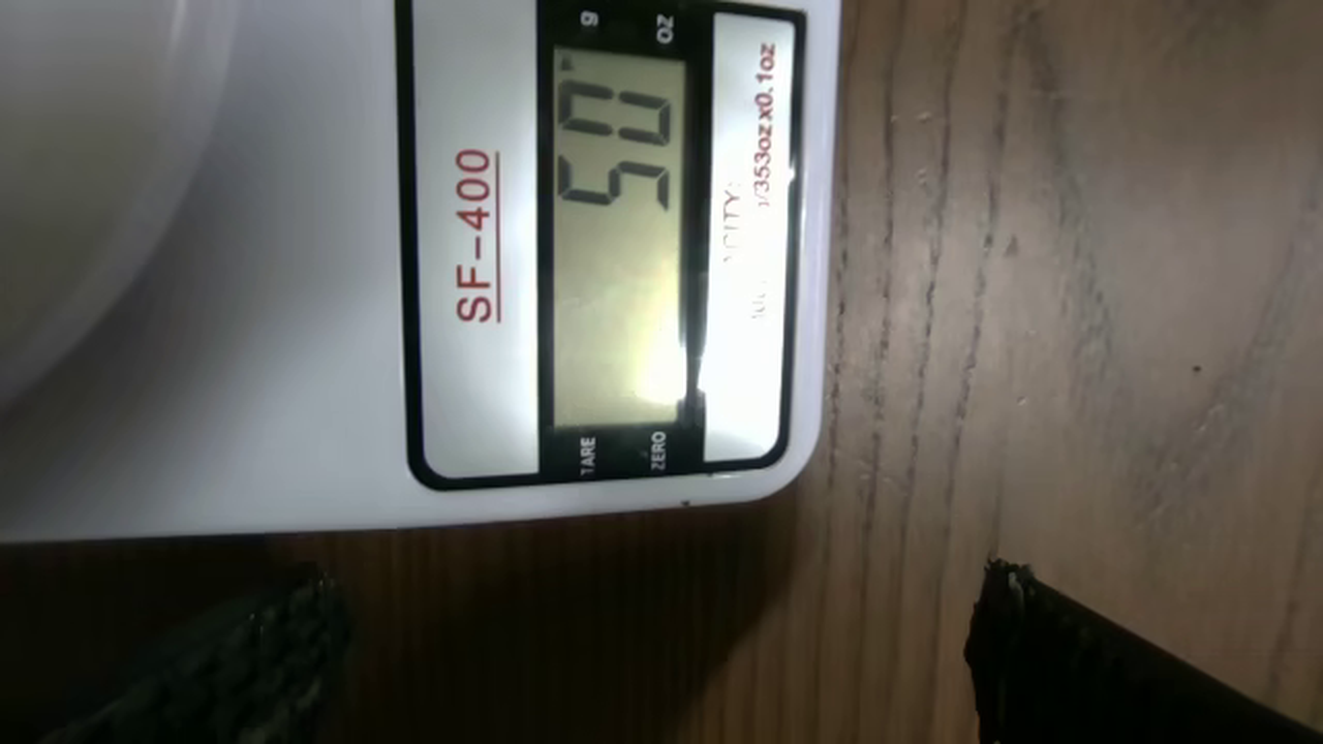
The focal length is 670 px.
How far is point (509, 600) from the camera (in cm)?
11.8
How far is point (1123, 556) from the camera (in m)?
0.139
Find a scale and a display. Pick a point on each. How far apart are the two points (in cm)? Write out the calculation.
Scale: pixel (466, 319), depth ≈ 9.0 cm
Display: pixel (617, 220), depth ≈ 9.4 cm
Gap in the image plane ≈ 2.4 cm
Depth gap = 9.4 - 9.0 = 0.4 cm
Total distance = √(gap in the image plane² + depth gap²) = √(2.4² + 0.4²) = 2.4 cm
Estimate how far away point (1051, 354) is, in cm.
13.0
